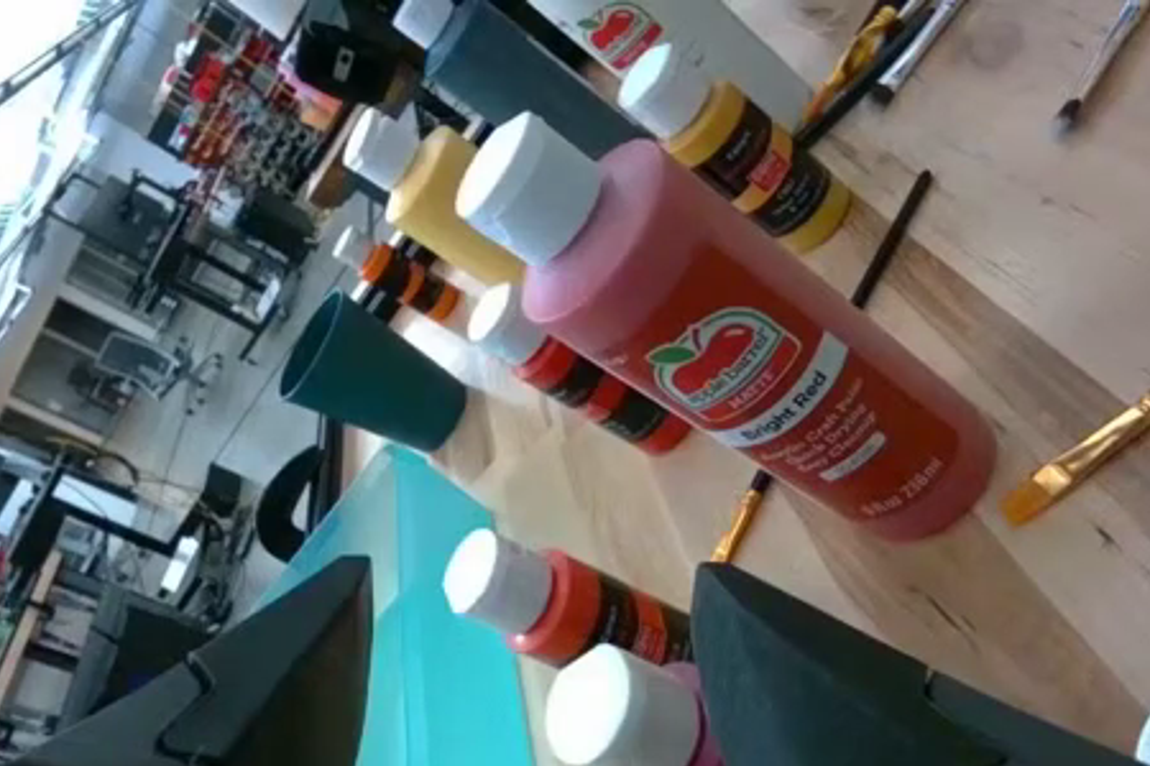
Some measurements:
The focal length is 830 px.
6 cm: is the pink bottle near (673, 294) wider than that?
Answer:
nope
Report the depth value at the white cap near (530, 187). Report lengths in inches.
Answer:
7.0 in
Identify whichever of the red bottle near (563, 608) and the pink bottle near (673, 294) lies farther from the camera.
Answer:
the red bottle
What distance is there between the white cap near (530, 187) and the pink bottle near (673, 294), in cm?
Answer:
3.9 cm
